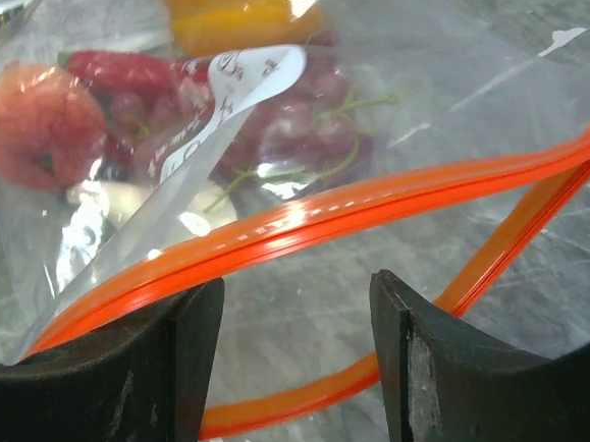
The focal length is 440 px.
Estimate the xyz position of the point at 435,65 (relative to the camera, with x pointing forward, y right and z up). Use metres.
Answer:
(0.260, 0.084, 0.092)

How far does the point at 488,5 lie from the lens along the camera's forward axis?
268mm

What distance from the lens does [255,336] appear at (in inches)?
8.78

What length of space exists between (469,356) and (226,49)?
0.671ft

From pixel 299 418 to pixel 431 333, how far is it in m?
0.145

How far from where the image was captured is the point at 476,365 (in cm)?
6.2

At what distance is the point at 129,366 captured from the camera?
3.08 inches

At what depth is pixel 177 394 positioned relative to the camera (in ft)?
0.338

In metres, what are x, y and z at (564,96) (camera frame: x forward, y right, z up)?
(0.243, 0.153, 0.071)

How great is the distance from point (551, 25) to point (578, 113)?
0.200 ft

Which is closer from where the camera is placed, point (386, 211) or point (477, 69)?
point (386, 211)

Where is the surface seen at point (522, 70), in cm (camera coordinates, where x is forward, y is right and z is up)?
(25.2, 13.3, 8.8)

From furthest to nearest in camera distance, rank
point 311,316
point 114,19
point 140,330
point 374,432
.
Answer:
1. point 114,19
2. point 311,316
3. point 374,432
4. point 140,330

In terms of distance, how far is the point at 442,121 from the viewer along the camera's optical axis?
0.812ft

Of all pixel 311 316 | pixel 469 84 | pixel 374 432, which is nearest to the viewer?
pixel 374 432

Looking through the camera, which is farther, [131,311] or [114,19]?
[114,19]

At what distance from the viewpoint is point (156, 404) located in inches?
3.53

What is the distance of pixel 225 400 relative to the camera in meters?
0.215

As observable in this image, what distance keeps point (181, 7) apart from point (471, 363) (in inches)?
9.15

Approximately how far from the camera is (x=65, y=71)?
240 millimetres

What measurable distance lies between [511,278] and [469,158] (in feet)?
0.224

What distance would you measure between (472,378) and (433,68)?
0.786ft
